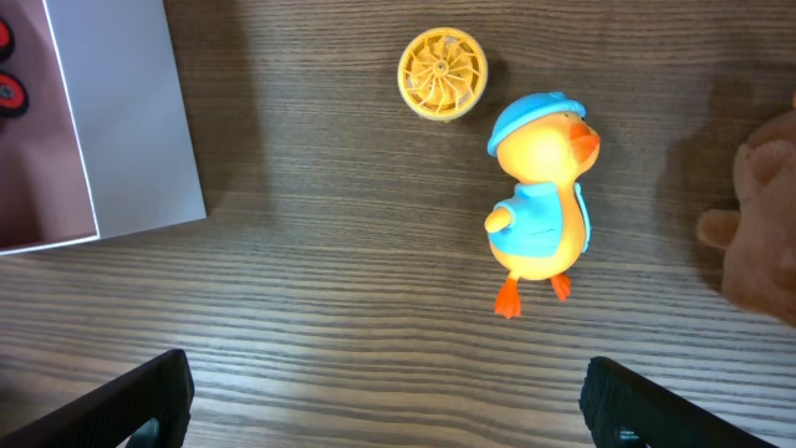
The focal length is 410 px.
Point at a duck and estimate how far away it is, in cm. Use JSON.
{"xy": [542, 144], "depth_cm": 20.6}
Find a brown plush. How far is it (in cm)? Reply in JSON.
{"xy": [753, 232], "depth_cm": 20.8}
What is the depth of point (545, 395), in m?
0.273
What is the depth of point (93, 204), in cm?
21.3
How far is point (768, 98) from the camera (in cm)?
23.0
